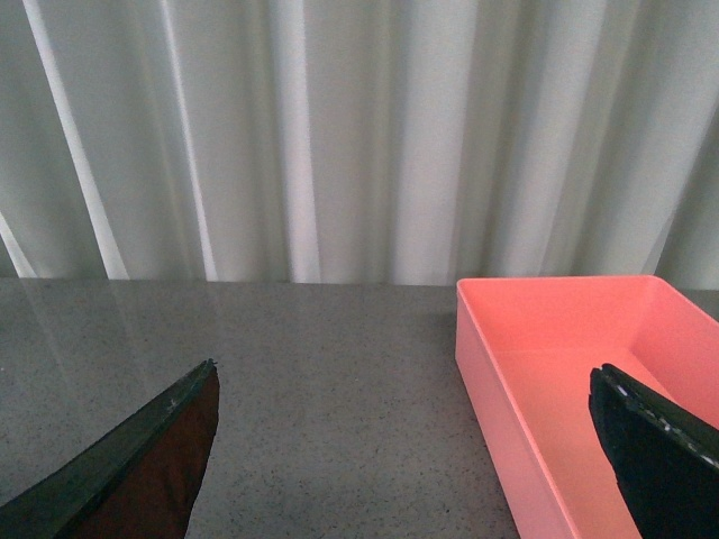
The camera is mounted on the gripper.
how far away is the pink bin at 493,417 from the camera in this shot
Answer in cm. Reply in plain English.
The pink bin at 493,417 has a depth from the camera of 39.5cm.
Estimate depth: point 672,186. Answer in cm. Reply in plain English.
The estimated depth of point 672,186 from the camera is 59.7cm.
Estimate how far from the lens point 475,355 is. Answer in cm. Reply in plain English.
The camera is separated from point 475,355 by 44.3cm.
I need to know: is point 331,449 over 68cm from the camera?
No.
